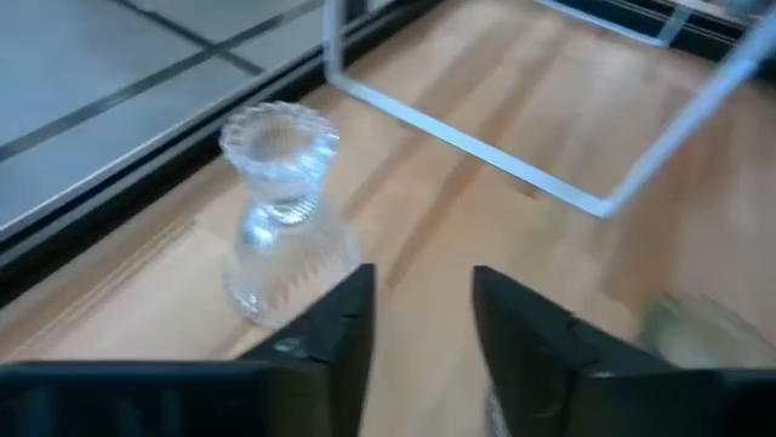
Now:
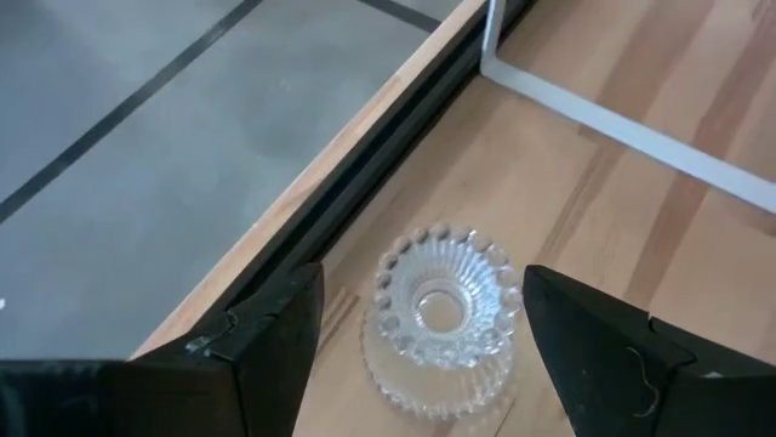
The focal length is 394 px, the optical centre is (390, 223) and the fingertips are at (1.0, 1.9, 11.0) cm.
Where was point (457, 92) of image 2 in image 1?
[304, 92]
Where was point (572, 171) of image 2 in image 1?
[388, 145]
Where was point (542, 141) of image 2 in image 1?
[368, 126]
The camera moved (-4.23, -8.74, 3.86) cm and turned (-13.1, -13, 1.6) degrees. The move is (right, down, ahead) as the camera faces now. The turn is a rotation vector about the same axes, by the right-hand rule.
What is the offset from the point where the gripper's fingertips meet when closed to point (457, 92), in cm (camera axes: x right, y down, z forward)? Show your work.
Same point in image 1: (304, 92)
Lens distortion: small
Without the rotation = (304, 92) rotated by (13.1, 13, -1.6) degrees = (386, -12)
Parallax in y = -12 - 92 = -104 px
Pixels from centre = -12 - 223 = -235 px
Depth = (focal length * move down - pixels from centre * move ahead) / parallax = (394 * (-8.74) - (-235) * 3.86) / (-104) = (-3443.56 - (-907.1)) / (-104) = -2536.46 / (-104) = 24.4 cm
Right of the camera = (x - centre x) * depth / focal length = (457 - 390) * 24.4 / 394 = 4.1 cm
Down from the camera = (y - centre y) * depth / focal length = (92 - 223) * 24.4 / 394 = -8.1 cm
Offset = (right, down, depth) - fingertips = (4.1, -8.1, 24.4) - (1.0, 1.9, 11.0) = (3.1, -10.0, 13.4) cm
Would closing now pinch that exact spot? no
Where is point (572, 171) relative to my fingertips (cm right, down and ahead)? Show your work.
Same point in image 1: (388, 145)
Lens distortion: small
Without the rotation = (388, 145) rotated by (13.1, 13, -1.6) degrees = (479, 40)
Parallax in y = 40 - 171 = -131 px
Pixels from centre = 40 - 223 = -183 px
Depth = (focal length * move down - pixels from centre * move ahead) / parallax = (394 * (-8.74) - (-183) * 3.86) / (-131) = (-3443.56 - (-706.38)) / (-131) = -2737.18 / (-131) = 20.9 cm
Right of the camera = (x - centre x) * depth / focal length = (572 - 390) * 20.9 / 394 = 9.7 cm
Down from the camera = (y - centre y) * depth / focal length = (171 - 223) * 20.9 / 394 = -2.8 cm
Offset = (right, down, depth) - fingertips = (9.7, -2.8, 20.9) - (1.0, 1.9, 11.0) = (8.7, -4.7, 9.9) cm
Would closing now pinch that exact spot? no
